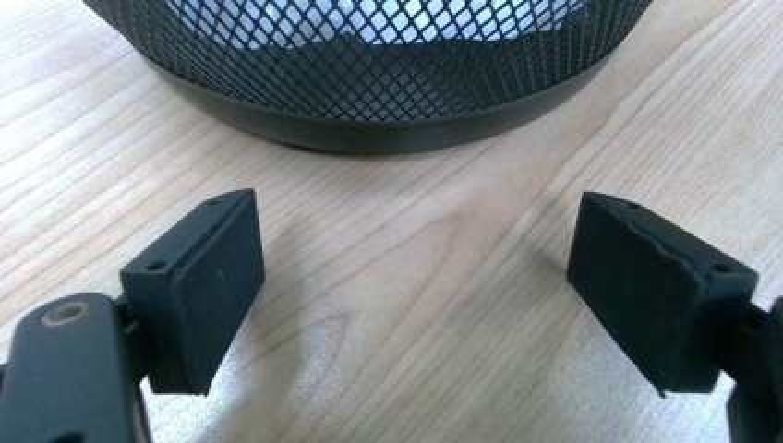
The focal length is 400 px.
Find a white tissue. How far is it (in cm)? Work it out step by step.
Location: (449, 24)
Opposite edges: (187, 24), (562, 24)
Size in the image = 562 - 187 = 375 px
Physical size ≈ 10.3 cm
Depth = focal length * physical size / size in the image = 400 * 10.3 / 375 = 11.0 cm
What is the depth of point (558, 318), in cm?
13.1
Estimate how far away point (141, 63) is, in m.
0.18
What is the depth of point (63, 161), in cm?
15.6
